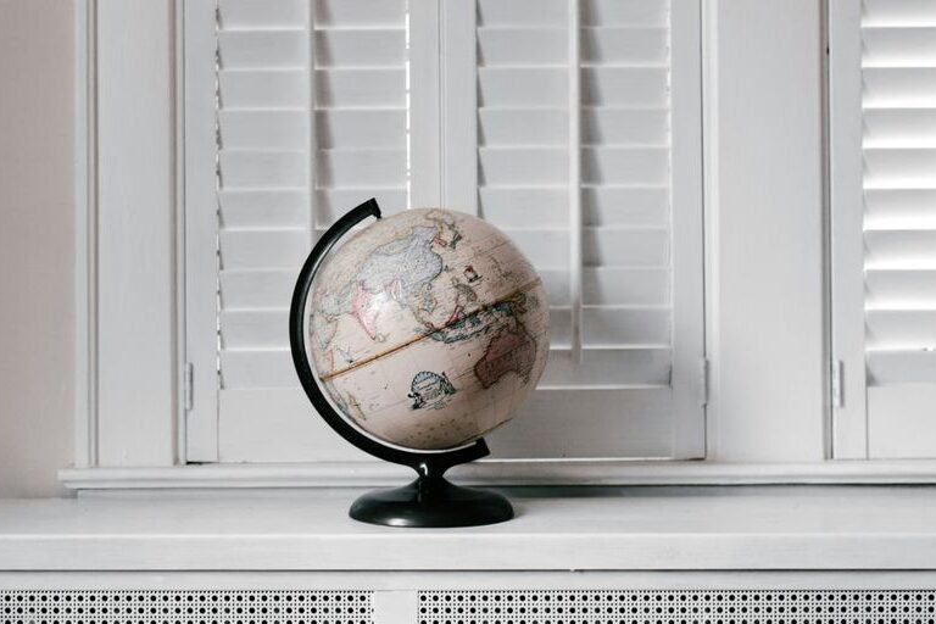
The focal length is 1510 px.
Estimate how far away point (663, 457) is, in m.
2.102
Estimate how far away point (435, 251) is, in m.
1.783
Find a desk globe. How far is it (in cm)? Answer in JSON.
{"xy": [418, 351], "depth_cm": 175.9}
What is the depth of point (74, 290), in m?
2.113
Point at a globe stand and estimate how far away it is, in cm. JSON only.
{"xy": [427, 464], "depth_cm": 187.0}
